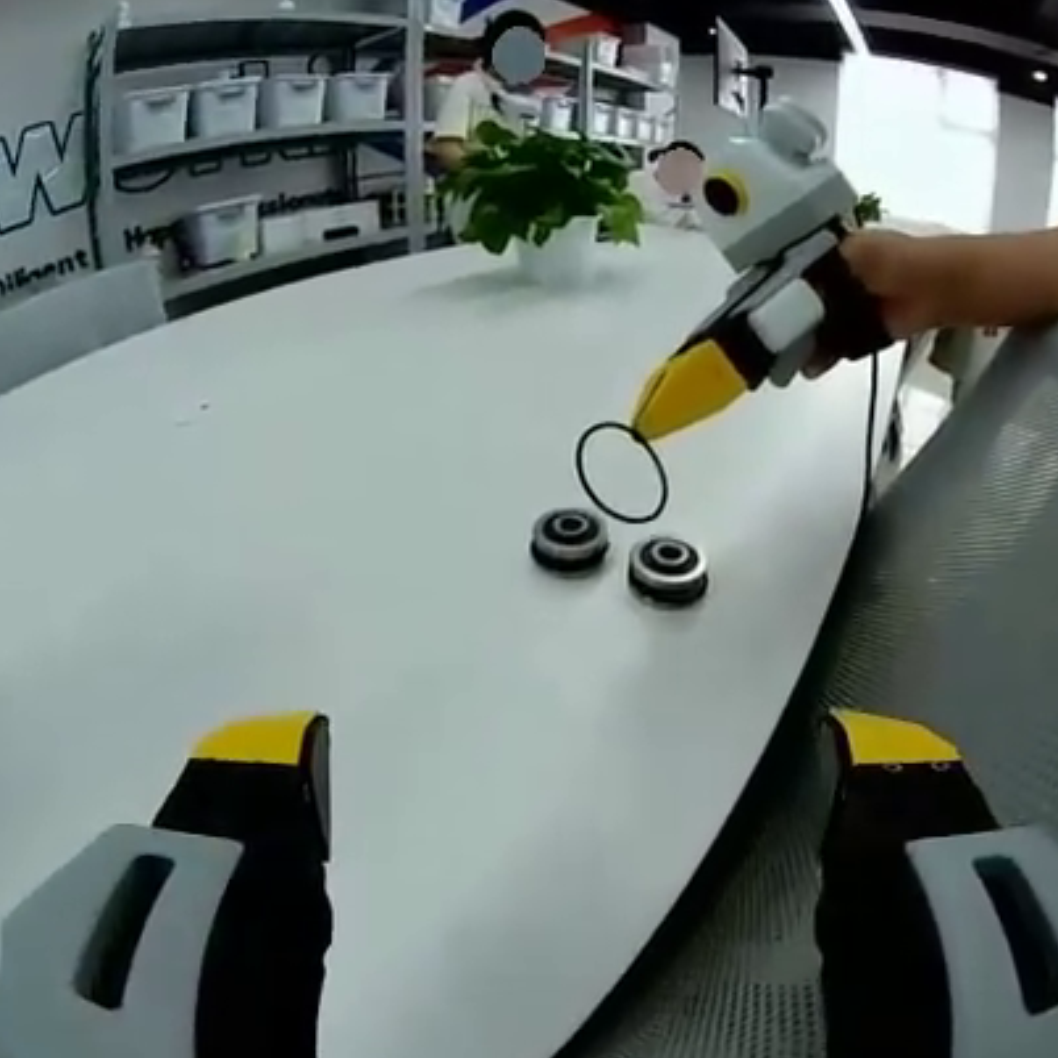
<question>Is the measured width of the small metal wheel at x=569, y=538 below 0.08 m?
a. No
b. Yes</question>
<answer>b</answer>
<question>hey, quick one: if someone slid the small metal wheel over to the leafy plant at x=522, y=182, would it be getting closer to the camera or farther from it?
a. closer
b. farther</question>
<answer>b</answer>
<question>With respect to the picture, does the leafy plant head down or up to reach the small metal wheel?
a. down
b. up</question>
<answer>a</answer>
